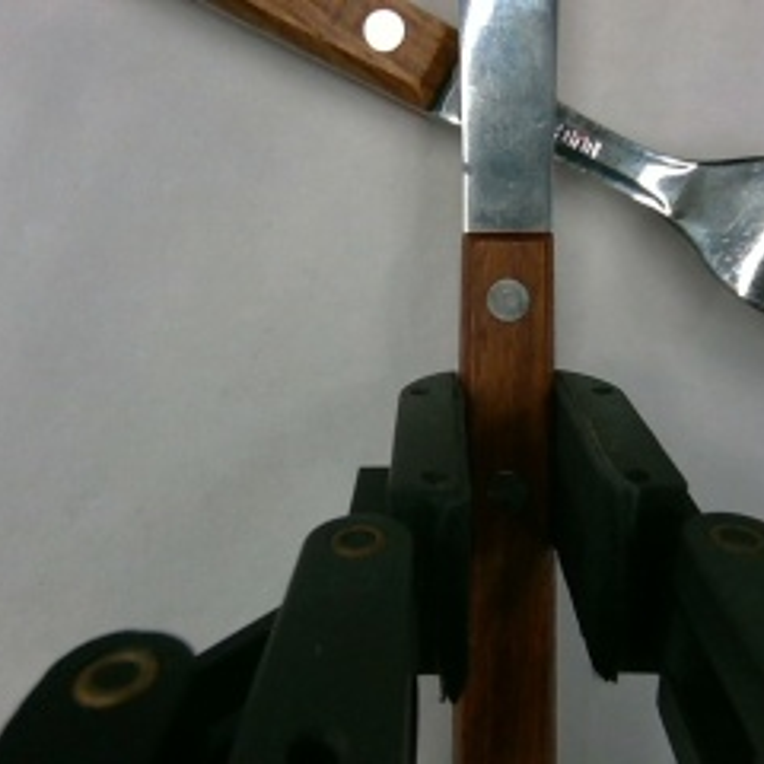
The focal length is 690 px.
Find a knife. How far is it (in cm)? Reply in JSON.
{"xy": [507, 705], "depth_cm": 8.9}
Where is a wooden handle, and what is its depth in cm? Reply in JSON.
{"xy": [418, 77], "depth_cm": 9.9}
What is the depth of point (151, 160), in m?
0.116
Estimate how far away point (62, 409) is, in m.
0.118
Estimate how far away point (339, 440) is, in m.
0.118
